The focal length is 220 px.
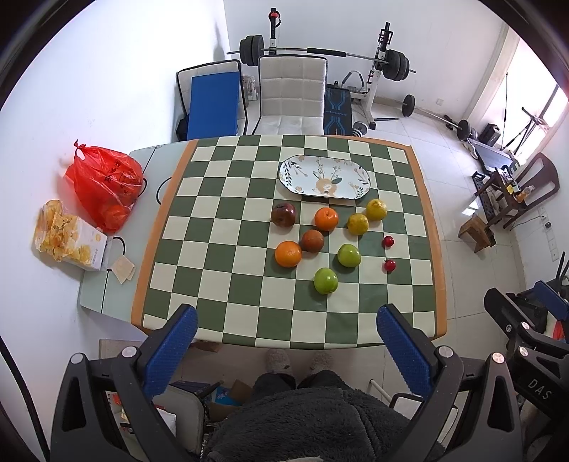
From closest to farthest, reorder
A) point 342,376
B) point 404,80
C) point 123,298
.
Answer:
point 123,298 → point 342,376 → point 404,80

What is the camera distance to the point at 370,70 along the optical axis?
5.416 feet

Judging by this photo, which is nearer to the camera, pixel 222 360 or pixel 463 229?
pixel 222 360

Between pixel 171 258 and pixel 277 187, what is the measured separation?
37.2 centimetres

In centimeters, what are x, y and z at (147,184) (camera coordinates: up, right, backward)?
(20.6, -50.6, -65.8)

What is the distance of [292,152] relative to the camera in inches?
27.35

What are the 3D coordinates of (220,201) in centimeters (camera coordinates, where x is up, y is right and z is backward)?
(11.9, -19.4, -61.9)

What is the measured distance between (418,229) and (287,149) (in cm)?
50.3

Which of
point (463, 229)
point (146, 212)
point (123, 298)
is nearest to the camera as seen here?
point (123, 298)

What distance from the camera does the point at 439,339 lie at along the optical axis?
1.070 metres

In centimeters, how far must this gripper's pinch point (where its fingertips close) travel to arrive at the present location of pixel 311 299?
39.5

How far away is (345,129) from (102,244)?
5.893ft

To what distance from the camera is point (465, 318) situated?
110.6cm

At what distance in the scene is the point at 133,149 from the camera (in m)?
0.762

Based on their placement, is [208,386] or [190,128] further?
[190,128]

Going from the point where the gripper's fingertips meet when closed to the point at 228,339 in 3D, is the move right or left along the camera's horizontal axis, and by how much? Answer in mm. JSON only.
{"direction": "left", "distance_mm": 136}

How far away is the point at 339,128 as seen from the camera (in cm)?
159.9

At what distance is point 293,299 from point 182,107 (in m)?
1.364

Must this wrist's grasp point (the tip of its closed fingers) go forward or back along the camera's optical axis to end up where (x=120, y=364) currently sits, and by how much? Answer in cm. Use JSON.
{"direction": "back", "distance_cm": 7.2}

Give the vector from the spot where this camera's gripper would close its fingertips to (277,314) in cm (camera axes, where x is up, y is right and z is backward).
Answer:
(-13.8, -2.1, -36.3)

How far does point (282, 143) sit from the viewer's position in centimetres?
71.4

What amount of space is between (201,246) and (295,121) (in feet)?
3.426

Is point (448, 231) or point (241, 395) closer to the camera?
point (241, 395)

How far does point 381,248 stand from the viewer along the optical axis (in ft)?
1.829

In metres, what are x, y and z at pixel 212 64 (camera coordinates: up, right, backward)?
(1.034, -0.427, -0.904)

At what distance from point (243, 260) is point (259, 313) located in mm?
140

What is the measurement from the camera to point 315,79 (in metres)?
1.006
